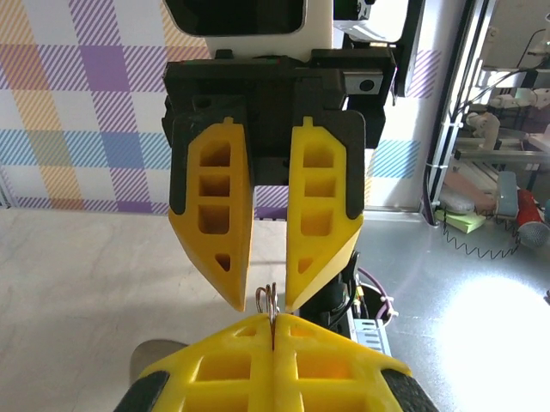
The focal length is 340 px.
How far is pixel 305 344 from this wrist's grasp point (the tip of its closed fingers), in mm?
21

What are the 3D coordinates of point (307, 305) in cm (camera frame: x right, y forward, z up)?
(5.4, 48.7, -14.3)

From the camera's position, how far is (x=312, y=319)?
0.49 m

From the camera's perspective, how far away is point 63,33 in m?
0.66

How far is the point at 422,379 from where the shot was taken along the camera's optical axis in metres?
0.42

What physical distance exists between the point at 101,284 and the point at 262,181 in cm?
49.7

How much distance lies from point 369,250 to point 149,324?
1.344ft

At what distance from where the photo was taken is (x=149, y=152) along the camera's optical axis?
30.35 inches

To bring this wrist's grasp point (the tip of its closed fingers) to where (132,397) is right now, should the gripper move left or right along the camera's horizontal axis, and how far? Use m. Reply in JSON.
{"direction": "left", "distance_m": 0.024}

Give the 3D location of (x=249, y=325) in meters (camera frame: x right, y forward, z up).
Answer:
(-0.005, 0.083, -0.029)

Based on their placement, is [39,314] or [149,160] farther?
[149,160]

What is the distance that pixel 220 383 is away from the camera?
2.38 inches

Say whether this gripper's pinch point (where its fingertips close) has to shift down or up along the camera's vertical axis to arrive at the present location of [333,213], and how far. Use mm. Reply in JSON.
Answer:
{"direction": "up", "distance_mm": 33}

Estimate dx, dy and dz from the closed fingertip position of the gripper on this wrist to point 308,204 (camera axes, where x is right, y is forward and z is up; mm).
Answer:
(12, 21, 36)

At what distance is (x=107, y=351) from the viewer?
17.71 inches

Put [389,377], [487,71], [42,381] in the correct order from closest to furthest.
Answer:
[389,377]
[42,381]
[487,71]

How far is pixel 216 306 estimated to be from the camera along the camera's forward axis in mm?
523

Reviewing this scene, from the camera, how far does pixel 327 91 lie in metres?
0.12

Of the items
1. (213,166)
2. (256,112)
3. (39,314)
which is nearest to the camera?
(213,166)

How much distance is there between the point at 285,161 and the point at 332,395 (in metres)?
0.12

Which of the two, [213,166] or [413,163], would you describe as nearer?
[213,166]

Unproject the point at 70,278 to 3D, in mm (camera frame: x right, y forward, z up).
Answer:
(-340, 572, -122)

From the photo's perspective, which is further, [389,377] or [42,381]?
[42,381]

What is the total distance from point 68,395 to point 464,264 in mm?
640

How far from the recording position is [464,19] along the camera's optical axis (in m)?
0.59

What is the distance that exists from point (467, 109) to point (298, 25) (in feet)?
2.21

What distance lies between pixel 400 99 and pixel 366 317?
1.405ft
